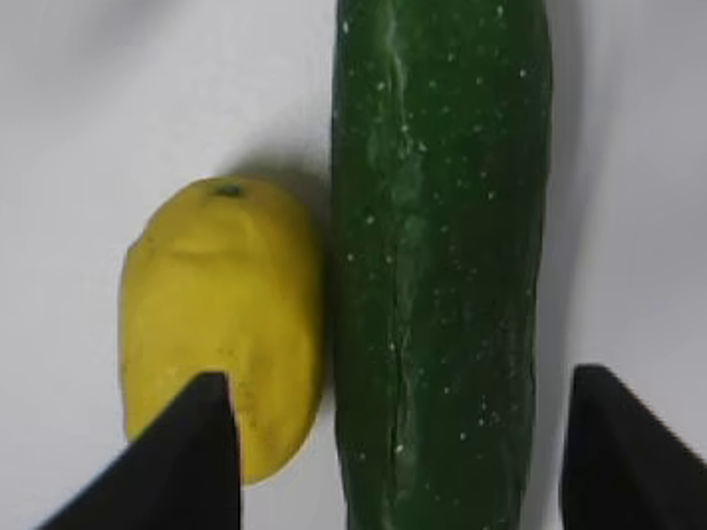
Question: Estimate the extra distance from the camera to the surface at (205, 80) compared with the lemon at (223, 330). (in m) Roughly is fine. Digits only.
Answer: 0.04

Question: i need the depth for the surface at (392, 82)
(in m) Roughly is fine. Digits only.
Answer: 0.17

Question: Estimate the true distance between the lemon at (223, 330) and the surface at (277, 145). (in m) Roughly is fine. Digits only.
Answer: 0.06

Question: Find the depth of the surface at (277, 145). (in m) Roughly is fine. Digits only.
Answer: 0.23

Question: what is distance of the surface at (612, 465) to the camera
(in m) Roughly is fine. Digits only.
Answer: 0.09

